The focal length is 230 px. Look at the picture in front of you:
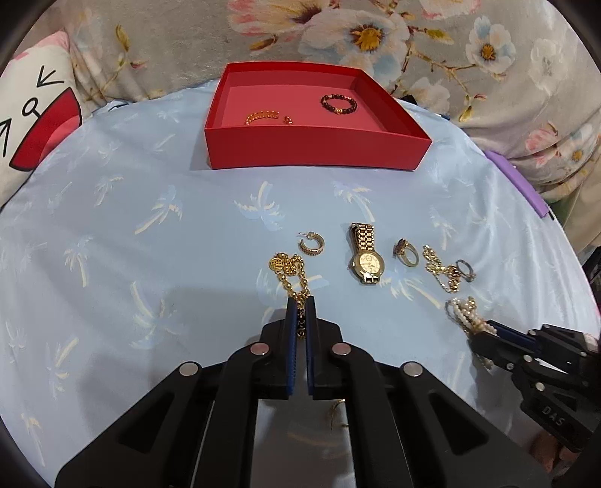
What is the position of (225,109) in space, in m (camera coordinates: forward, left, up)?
(0.282, 0.110, 0.195)

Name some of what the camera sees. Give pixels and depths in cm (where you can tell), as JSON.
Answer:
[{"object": "cartoon pillow", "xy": [33, 127]}, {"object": "gold hoop earring", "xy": [311, 246]}, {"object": "dark bead bracelet", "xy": [339, 104]}, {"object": "gold ring", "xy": [406, 253]}, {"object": "red box", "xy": [315, 149], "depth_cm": 21.3}, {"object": "fine gold chain", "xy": [439, 270]}]

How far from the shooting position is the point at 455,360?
121mm

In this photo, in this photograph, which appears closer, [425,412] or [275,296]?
[425,412]

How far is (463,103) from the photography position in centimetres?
40.5

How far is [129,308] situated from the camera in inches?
4.49

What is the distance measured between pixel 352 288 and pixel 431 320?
0.216 feet

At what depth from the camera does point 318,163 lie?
231mm

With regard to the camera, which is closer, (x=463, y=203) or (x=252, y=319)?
(x=252, y=319)

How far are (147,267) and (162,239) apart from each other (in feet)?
0.083

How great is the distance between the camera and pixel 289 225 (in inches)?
6.98

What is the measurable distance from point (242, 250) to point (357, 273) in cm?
8.0

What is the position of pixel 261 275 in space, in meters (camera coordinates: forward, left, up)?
(0.147, 0.026, -0.021)

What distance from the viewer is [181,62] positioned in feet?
0.996

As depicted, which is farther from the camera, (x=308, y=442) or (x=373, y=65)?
(x=373, y=65)

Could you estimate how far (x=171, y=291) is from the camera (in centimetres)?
12.8

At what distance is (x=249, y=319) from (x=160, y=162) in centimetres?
20.0

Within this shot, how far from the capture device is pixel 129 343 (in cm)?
10.0
